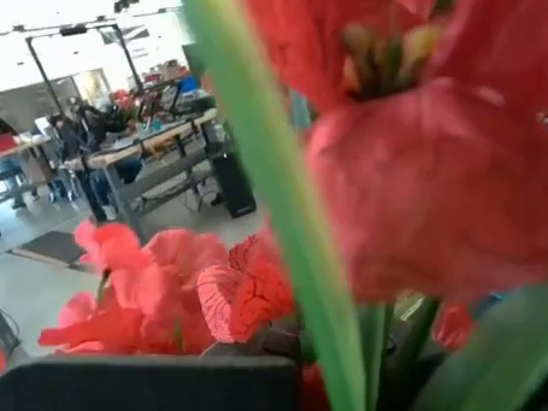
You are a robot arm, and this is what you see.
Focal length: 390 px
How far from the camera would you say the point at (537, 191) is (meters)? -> roughly 0.06 m
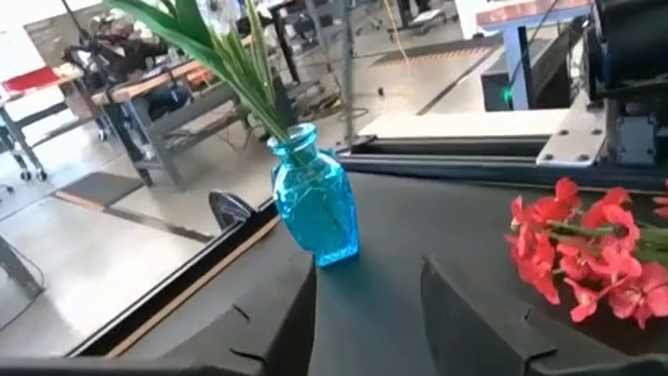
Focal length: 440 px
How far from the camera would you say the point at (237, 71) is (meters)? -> roughly 0.35 m
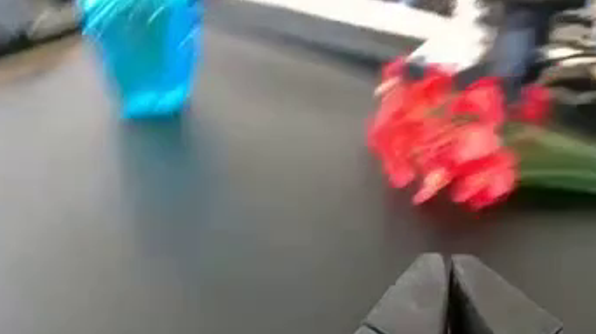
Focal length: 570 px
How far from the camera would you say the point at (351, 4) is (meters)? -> roughly 0.63 m
